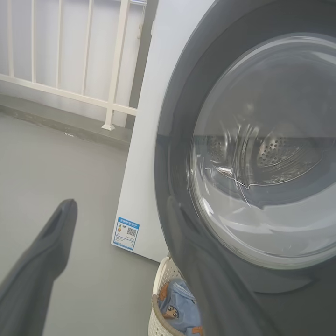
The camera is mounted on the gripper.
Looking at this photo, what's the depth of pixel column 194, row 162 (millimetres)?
approx. 531 mm
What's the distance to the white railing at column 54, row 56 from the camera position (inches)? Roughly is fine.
approx. 48 in
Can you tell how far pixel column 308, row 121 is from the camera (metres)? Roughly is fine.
approx. 0.49 m
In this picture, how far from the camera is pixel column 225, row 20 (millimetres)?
approx. 390 mm
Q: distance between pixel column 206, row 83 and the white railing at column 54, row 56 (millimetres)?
approx. 1161 mm
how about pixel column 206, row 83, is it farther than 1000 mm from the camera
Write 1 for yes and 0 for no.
0
